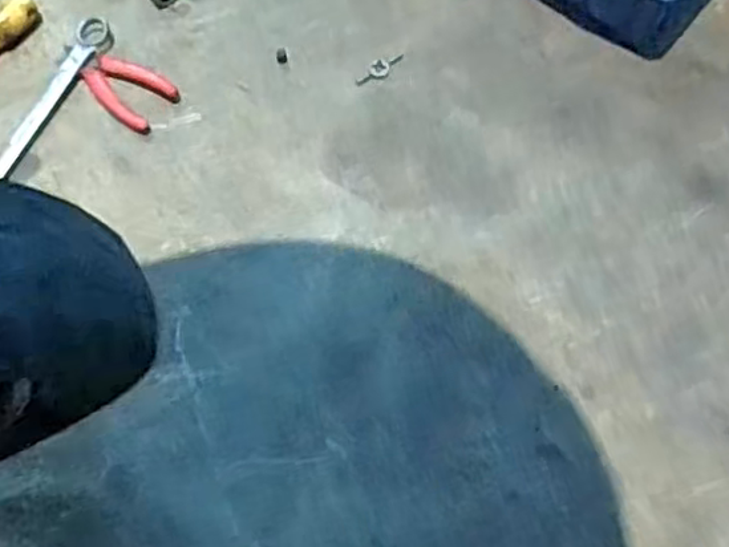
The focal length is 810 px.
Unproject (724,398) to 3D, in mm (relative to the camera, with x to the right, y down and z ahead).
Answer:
(286, 98, 659)

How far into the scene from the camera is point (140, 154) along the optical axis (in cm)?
73.3

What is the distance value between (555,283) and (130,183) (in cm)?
38.2

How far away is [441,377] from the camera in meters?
0.66

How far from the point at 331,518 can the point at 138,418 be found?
6.56 inches

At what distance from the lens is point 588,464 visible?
63.4 cm

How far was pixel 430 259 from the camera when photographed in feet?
2.28

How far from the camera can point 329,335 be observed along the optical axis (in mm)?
667

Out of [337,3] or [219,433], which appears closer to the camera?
[219,433]

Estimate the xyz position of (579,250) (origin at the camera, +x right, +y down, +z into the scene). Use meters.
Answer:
(0.186, -0.022, 0.704)

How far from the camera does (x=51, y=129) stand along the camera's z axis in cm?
73.8

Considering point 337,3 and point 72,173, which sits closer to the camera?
point 72,173

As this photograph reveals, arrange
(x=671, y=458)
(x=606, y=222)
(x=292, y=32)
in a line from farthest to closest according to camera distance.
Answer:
1. (x=292, y=32)
2. (x=606, y=222)
3. (x=671, y=458)

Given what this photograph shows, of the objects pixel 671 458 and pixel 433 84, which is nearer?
pixel 671 458

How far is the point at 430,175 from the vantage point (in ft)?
2.36

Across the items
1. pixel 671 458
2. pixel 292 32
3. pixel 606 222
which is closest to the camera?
pixel 671 458

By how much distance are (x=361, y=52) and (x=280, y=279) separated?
248mm

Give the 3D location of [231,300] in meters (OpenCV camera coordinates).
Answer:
(-0.111, 0.021, 0.683)

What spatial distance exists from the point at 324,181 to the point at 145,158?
165 millimetres

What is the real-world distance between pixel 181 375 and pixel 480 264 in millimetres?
261

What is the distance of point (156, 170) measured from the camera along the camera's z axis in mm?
728

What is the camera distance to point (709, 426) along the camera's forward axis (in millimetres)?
651

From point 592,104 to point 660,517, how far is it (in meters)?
0.36
